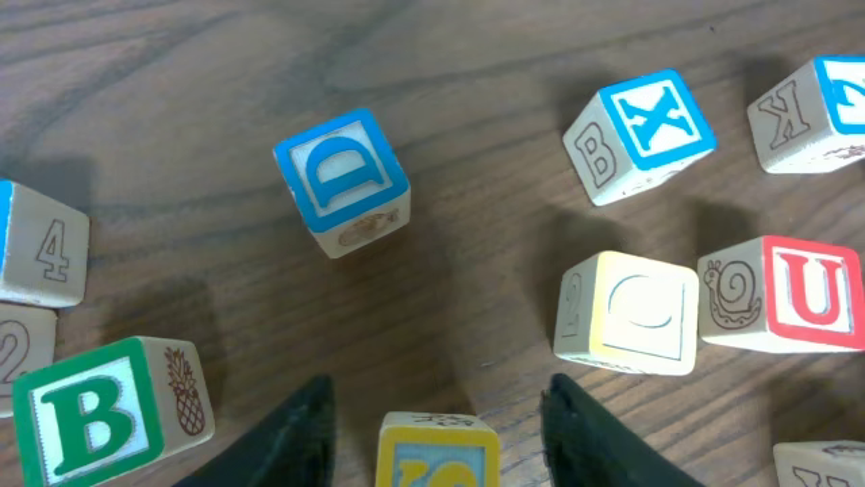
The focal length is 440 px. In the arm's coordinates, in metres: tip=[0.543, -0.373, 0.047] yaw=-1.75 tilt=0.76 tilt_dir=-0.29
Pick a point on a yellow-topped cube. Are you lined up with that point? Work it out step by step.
Yellow-topped cube: pixel (439, 448)
Going straight down, the gripper lands at: (417, 392)
Error right in the image ≈ 0.004 m
Error up in the image ≈ -0.011 m
Image right, in the arm's axes = (cos(yaw), sin(yaw)) = (cos(-1.75), sin(-1.75)) = (-0.178, -0.984)
Image up, in the arm's axes = (-sin(yaw), cos(yaw)) = (0.984, -0.178)
Move = error right × image right + error up × image up = 0.004 × (-0.178, -0.984) + (-0.011) × (0.984, -0.178) = (-0.012, -0.002) m
Target = tip + move = (0.543, -0.373) + (-0.012, -0.002) = (0.531, -0.375) m
Distance to move = √((-0.012)² + (-0.002)²) = 0.012 m
Lined up (within 0.02 m)? 0.012 < 0.02, so yes
